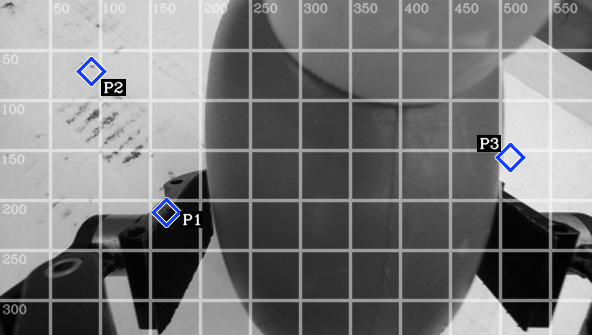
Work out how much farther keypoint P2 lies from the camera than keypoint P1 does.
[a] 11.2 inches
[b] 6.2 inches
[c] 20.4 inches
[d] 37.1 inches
b
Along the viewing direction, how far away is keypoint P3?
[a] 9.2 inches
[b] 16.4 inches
a
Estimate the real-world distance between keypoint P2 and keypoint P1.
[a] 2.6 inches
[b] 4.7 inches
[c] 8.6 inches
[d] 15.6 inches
c
